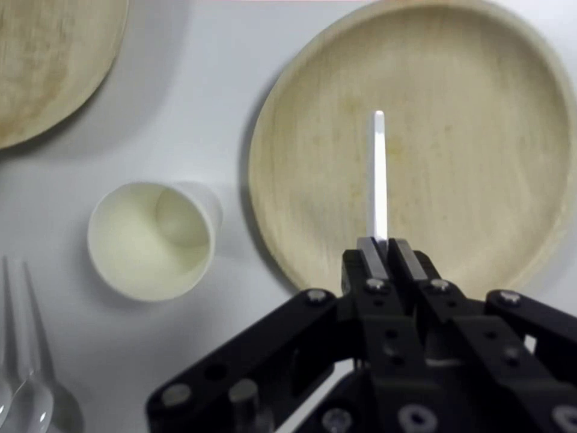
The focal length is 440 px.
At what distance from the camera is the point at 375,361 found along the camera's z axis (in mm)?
91

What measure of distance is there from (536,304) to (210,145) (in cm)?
27.5

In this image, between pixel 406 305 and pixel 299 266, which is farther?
pixel 299 266

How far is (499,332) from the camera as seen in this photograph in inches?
3.94

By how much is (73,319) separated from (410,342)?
360 mm

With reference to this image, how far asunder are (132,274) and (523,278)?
29.5 centimetres

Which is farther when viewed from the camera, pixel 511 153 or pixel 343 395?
pixel 511 153

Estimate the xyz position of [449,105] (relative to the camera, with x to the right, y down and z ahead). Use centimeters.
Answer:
(12.1, -8.3, 32.5)

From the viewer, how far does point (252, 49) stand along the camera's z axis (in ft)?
1.095

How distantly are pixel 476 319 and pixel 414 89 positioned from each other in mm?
252

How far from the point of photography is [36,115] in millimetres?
339

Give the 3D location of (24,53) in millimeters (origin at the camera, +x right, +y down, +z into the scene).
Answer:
(-200, -124, 346)

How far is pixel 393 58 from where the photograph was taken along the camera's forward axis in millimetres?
313

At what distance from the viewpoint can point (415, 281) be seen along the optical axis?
0.443 ft

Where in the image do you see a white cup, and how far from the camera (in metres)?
(149, 240), 0.353 metres

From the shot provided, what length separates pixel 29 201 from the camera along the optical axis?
0.366 m

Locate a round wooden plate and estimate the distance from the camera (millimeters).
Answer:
[441, 121], 329 millimeters

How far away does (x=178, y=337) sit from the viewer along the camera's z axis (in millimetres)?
382

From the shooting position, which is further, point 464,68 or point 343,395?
point 464,68
